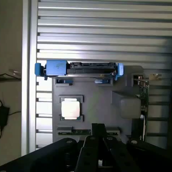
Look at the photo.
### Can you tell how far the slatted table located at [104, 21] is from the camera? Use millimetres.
Somewhere near 343 millimetres.

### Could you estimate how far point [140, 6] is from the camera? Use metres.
The depth is 0.339 metres.

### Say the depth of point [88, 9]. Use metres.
Maybe 0.344 metres.

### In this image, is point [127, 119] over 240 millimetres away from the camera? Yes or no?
Yes

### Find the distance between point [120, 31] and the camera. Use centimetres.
Approximately 34.2 centimetres.

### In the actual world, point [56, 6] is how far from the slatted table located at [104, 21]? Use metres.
Approximately 0.126 metres.

